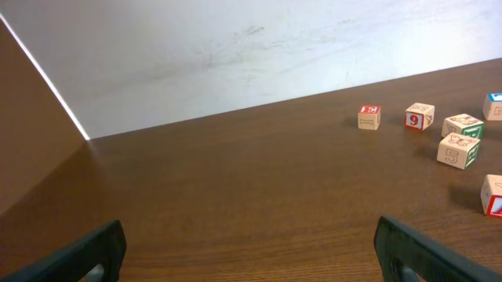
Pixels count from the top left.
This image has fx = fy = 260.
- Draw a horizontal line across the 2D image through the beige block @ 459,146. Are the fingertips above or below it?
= below
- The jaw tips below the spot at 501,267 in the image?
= no
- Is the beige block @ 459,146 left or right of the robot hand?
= right
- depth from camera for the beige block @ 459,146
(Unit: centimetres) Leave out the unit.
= 30.2
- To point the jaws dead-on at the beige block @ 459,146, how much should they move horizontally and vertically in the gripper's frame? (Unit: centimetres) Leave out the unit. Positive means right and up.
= (24.9, -6.5)
